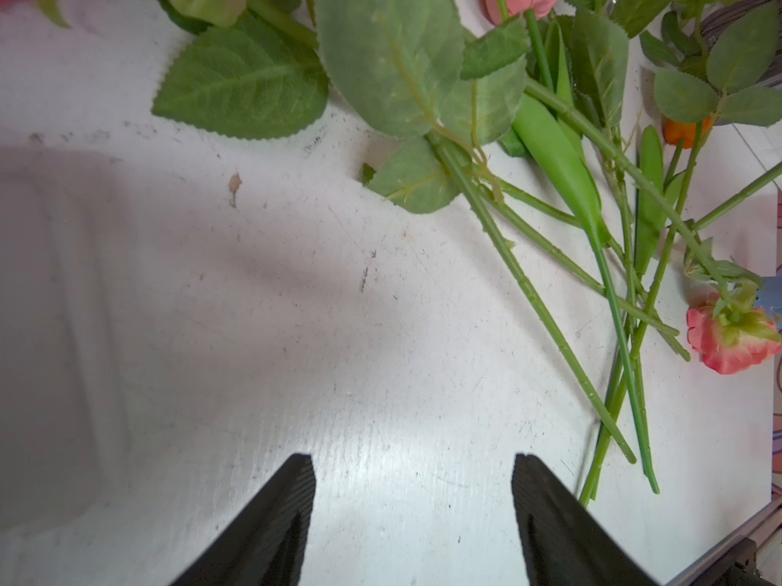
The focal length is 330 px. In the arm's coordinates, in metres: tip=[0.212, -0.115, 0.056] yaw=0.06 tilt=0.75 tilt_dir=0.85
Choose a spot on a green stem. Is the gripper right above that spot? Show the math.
Green stem: pixel (449, 157)
Where the gripper would land: (348, 424)
Error right in the picture ~ 0.027 m
Error up in the picture ~ 0.098 m
Picture right, in the arm's axes = (cos(yaw), sin(yaw)) = (cos(0.06), sin(0.06)) = (0.998, 0.060)
Picture up, in the arm's axes = (-sin(yaw), cos(yaw)) = (-0.060, 0.998)
Move = error right * picture right + error up * picture up = 0.027 * (0.998, 0.060) + 0.098 * (-0.060, 0.998) = (0.021, 0.099) m
Goal = tip + move = (0.212, -0.115) + (0.021, 0.099) = (0.233, -0.016) m
Distance to move = sqrt(0.021**2 + 0.099**2) = 0.101 m
Lined up (within 0.02 m)? 0.101 >= 0.02, so no
